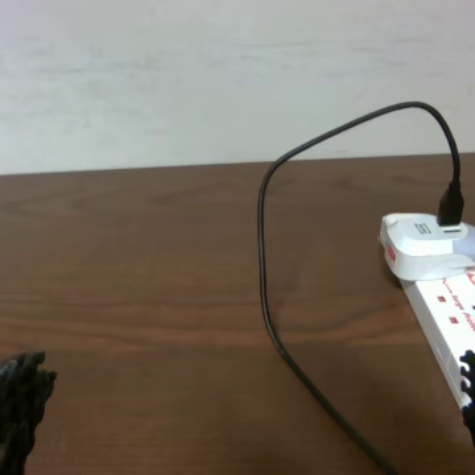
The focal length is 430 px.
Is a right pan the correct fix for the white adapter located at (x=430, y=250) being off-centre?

yes

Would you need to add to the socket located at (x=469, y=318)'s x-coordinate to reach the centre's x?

no

